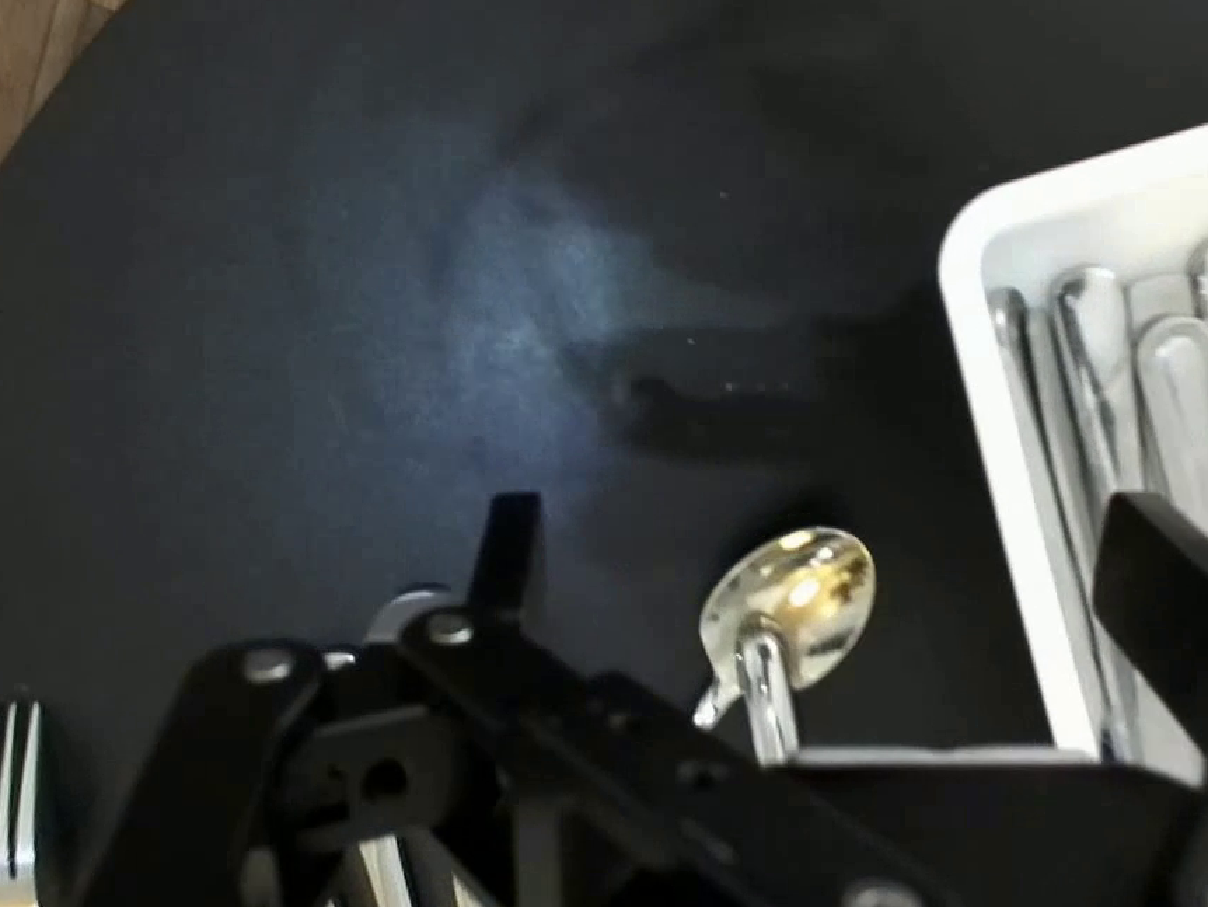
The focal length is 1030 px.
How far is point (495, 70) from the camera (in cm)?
26.9
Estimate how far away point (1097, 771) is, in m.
0.095
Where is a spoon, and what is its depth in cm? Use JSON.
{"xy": [789, 606], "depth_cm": 28.6}
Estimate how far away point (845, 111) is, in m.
0.266
